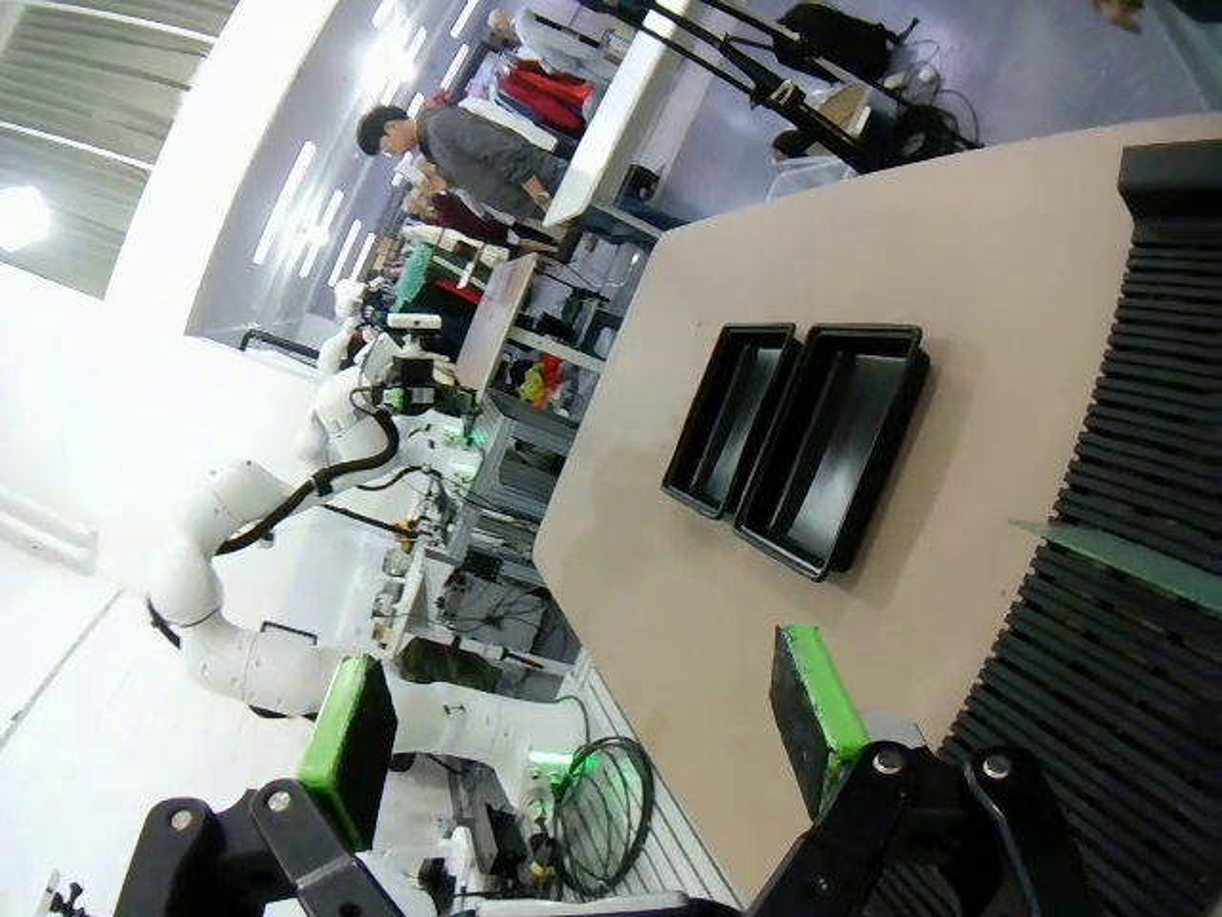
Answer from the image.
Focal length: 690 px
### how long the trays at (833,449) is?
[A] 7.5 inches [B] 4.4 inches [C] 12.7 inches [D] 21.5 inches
A

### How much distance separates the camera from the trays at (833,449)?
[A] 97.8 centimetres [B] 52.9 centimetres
B

